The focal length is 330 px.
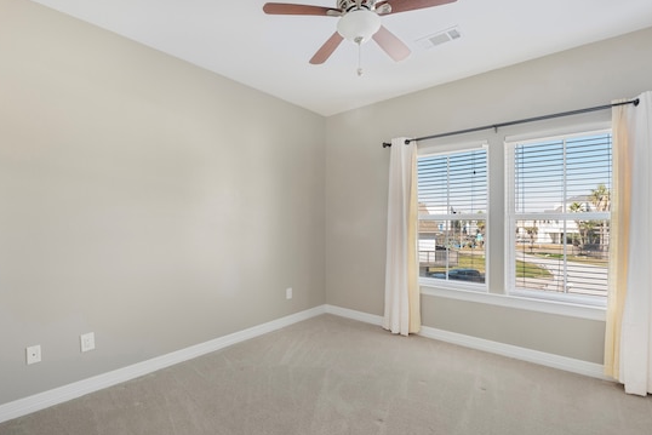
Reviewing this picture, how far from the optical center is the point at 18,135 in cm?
220

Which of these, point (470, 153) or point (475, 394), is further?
point (470, 153)

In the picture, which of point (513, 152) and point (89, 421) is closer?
point (89, 421)

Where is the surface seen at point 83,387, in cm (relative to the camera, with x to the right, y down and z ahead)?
(-177, 124, 238)

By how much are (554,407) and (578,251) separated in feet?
4.39

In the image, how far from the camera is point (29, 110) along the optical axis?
2252 millimetres

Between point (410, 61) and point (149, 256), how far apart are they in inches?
113

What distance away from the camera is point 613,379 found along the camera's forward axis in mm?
2487

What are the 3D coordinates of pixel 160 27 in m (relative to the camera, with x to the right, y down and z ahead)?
(-1.25, -1.44, 2.59)

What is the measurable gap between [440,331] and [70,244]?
3392mm

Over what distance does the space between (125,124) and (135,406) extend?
2.11m

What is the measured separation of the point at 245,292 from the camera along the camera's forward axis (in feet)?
11.6

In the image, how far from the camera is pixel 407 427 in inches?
77.4

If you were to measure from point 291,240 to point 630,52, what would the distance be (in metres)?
3.53

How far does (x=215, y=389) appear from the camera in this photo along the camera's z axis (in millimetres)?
2438

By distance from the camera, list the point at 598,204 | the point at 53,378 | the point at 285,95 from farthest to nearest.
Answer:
the point at 285,95
the point at 598,204
the point at 53,378

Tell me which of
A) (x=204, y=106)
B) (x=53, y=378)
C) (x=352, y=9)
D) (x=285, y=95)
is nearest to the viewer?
(x=352, y=9)

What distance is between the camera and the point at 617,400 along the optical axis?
7.33 ft

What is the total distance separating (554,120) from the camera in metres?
2.87

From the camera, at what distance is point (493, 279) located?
3.17 metres

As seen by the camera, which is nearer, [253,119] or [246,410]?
[246,410]

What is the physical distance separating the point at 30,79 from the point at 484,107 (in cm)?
364

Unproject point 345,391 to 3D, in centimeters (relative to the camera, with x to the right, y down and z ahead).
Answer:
(15, 130, 239)
